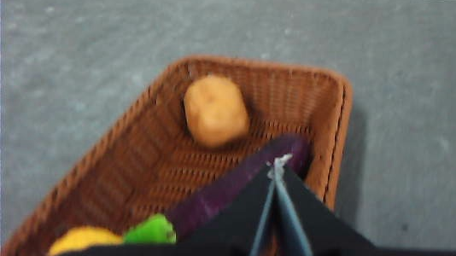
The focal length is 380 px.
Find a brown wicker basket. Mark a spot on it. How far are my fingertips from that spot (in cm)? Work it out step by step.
Where the fingertips would meet: at (279, 171), depth ≈ 13.4 cm
Brown wicker basket: at (147, 163), depth ≈ 34.5 cm
Ahead = object depth - fingertip depth = 34.5 - 13.4 = 21.1 cm
Right of the fingertips ≈ -11.9 cm
Down from the fingertips ≈ 3.3 cm
Straight-line distance = sqrt(ahead^2 + right^2 + down^2) = sqrt(21.1^2 + (-11.9)^2 + 3.3^2) = 24.4 cm
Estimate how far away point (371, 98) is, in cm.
46.7
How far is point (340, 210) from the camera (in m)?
0.337
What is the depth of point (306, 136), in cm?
39.3
